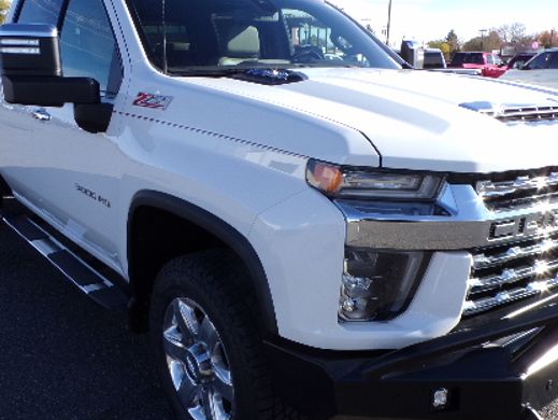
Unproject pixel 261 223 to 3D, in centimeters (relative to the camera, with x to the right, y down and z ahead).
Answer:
(-6, 4, 214)

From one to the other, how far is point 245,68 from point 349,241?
4.98 feet

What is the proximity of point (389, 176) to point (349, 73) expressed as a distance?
135cm

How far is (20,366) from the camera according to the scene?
3537mm

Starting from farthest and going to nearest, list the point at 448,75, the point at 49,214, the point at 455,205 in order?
the point at 49,214, the point at 448,75, the point at 455,205

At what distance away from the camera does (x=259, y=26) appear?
360 cm

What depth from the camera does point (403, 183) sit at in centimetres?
203

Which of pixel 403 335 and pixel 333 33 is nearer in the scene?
pixel 403 335

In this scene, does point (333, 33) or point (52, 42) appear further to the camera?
point (333, 33)

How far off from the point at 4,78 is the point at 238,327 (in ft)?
4.86

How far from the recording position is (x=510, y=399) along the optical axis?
199 cm

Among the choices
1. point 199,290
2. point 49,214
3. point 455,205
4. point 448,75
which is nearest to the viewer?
point 455,205

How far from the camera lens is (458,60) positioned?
1228 inches

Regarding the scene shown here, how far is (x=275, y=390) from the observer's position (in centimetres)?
224

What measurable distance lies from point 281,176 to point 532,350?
0.98m

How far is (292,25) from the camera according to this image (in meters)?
3.82

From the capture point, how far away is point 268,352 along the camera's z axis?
2203mm

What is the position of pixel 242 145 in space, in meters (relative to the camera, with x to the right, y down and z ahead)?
(-0.13, -0.22, 2.31)

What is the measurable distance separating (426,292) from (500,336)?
0.90 feet

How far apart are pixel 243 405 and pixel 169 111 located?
3.93ft

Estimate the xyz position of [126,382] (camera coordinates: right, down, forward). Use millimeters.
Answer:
(-796, 899, 3384)

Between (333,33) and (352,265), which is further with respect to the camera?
(333,33)

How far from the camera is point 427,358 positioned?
1985mm
